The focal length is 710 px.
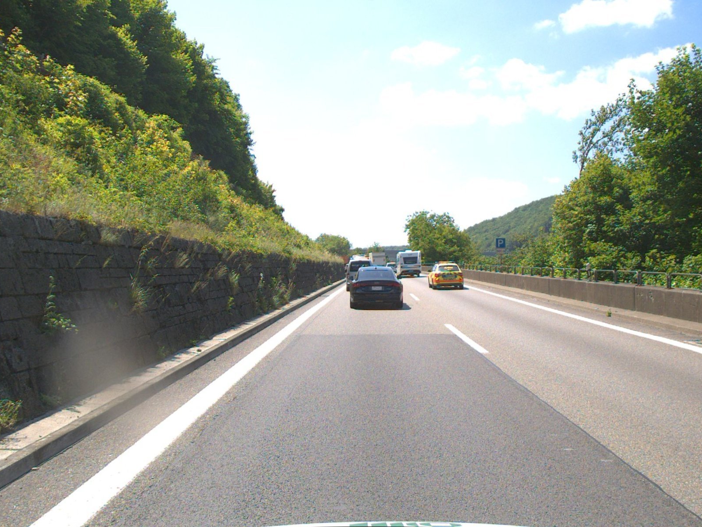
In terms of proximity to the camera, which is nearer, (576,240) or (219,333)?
(219,333)

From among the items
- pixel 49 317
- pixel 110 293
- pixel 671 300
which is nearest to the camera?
pixel 49 317

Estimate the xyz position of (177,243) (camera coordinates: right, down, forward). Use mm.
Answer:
(-3276, -349, 13418)

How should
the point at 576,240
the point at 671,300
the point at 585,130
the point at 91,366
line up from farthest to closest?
the point at 585,130, the point at 576,240, the point at 671,300, the point at 91,366

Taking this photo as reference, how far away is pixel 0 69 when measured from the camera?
50.0ft

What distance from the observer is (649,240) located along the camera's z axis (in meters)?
34.1

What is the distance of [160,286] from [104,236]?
2291mm

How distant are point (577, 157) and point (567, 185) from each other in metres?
8.99

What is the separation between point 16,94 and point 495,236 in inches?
1273

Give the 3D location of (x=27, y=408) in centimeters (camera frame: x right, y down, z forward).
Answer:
(-280, 120, 622)

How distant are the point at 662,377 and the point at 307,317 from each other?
41.6 feet

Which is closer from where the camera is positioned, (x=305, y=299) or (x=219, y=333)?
(x=219, y=333)

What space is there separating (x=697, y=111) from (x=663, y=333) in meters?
11.3

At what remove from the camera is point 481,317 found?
2049 cm

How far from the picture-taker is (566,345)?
13.4 m

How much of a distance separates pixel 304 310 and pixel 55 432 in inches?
715

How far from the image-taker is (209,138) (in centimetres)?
6947

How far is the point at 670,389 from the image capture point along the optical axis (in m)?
8.76

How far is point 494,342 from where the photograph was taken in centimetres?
1408

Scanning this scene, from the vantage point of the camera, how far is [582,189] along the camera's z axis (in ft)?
124

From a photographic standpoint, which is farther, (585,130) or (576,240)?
(585,130)

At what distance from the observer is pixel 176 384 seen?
29.7ft

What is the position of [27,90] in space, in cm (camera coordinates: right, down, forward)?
(-715, -365, 1582)
